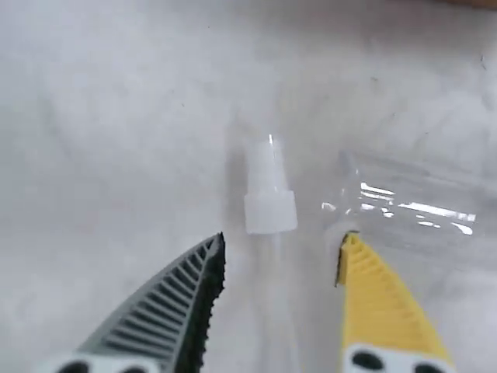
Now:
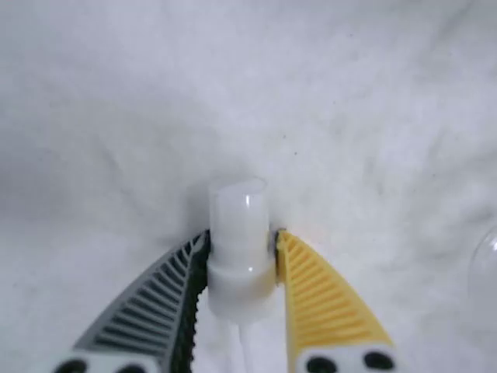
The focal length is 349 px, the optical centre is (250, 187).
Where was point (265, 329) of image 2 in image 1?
hidden
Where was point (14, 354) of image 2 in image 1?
out of view
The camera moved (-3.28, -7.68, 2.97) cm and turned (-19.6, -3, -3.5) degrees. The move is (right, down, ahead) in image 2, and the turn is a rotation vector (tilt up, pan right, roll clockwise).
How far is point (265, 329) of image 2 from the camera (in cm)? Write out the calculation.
Same point in image 1: hidden, so can't triangulate
Depth by eye ≈ 14.7 cm
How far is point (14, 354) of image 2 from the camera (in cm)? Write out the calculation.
Same point in image 1: out of view, so can't triangulate
Depth by eye ≈ 15.9 cm
